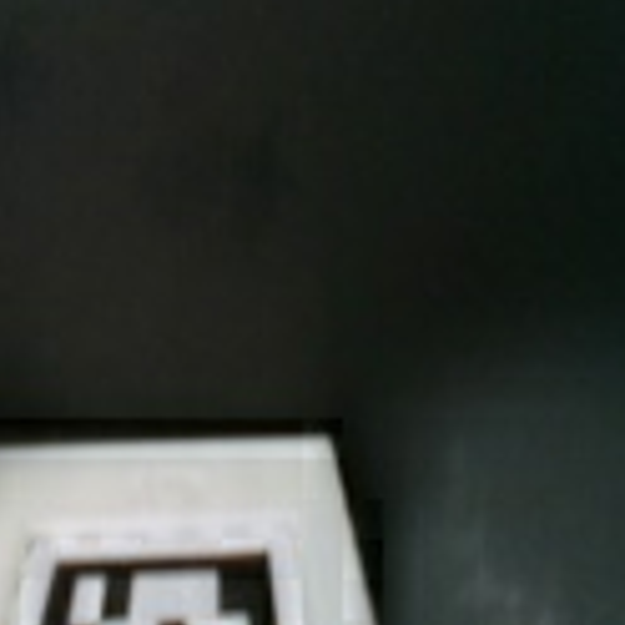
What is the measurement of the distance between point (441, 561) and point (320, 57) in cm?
3.7

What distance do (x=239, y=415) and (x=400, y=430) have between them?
0.74 inches

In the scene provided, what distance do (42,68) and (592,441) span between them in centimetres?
6.6

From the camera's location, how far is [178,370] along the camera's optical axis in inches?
3.55

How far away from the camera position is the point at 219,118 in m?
0.086

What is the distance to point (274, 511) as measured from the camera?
0.257ft

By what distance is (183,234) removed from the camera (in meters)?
0.087

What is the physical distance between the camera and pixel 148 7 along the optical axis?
0.083 metres

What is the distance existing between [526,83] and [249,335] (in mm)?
33

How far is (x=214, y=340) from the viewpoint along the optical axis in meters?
0.090

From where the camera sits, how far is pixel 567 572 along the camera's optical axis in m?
0.098

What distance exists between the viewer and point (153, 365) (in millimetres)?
90

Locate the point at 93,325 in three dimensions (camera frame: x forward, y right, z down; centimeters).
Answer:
(8.8, -2.5, 0.1)

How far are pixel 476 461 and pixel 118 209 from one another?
0.044 meters

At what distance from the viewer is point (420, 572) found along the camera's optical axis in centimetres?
9.7

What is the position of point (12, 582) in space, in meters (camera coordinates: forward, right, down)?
(0.069, -0.027, 0.014)

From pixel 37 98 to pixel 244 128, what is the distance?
0.022 m

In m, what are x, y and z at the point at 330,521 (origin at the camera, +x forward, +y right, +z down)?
(0.077, 0.002, 0.011)
